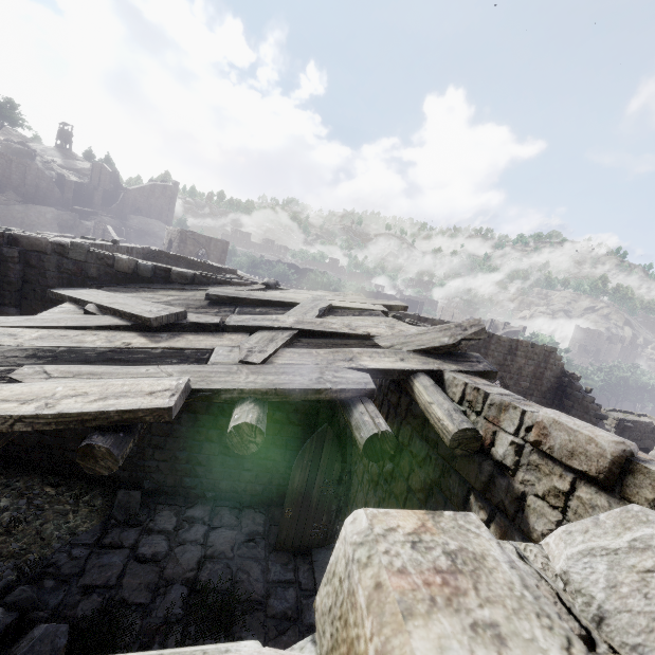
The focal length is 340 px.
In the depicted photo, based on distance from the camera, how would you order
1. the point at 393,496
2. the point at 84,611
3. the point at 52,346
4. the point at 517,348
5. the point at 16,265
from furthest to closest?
the point at 517,348, the point at 16,265, the point at 84,611, the point at 393,496, the point at 52,346

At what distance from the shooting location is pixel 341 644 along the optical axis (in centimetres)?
78

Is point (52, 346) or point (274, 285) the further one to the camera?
point (274, 285)

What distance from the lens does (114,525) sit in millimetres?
9055

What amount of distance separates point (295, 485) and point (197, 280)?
6241 mm

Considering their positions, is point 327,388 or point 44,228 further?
point 44,228

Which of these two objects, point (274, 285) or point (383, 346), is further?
point (274, 285)

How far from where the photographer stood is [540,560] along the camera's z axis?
0.97m

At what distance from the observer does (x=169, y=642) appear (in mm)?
6761

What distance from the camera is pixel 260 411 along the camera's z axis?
4013 millimetres

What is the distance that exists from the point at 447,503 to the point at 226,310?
18.3 feet

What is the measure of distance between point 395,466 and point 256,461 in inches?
240

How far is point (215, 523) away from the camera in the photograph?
9.94 meters

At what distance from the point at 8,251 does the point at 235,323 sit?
661cm

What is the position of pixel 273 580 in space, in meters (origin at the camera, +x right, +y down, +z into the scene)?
(-1.36, 6.41, 8.61)

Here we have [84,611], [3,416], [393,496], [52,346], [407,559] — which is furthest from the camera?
[84,611]

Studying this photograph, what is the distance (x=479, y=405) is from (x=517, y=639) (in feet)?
13.2

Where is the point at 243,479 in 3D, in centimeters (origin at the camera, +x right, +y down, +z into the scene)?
(-264, 484, 1079)

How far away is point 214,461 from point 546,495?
951 centimetres

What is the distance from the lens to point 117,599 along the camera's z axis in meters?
7.25

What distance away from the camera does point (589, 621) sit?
0.79 metres

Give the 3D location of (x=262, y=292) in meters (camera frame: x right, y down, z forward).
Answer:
(-1.73, -0.93, 9.11)

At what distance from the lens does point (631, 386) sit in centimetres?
7026
